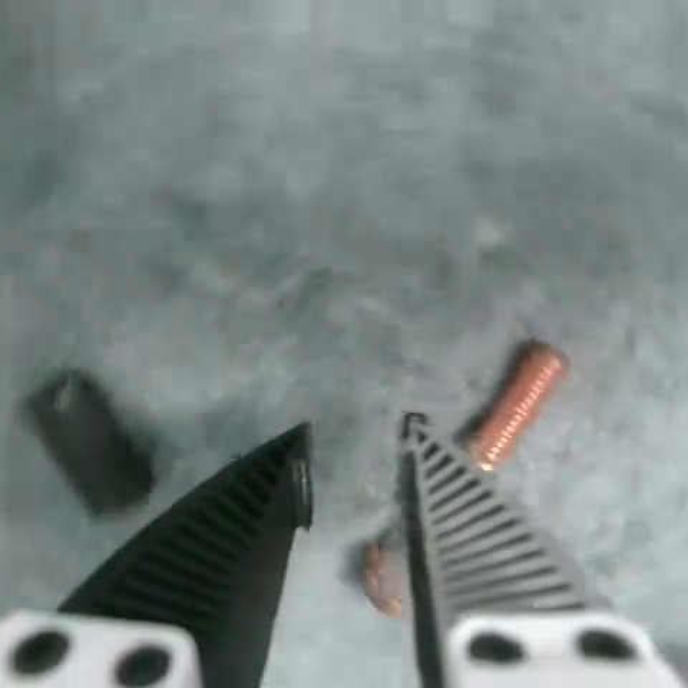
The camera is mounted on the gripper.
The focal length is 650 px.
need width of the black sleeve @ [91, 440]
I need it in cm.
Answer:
1.6 cm
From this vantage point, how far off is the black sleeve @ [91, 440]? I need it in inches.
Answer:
5.8 in
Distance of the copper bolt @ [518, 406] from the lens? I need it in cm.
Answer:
13.9 cm
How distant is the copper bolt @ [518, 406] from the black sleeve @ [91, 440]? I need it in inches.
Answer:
3.8 in
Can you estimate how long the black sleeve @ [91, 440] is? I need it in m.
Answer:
0.035 m
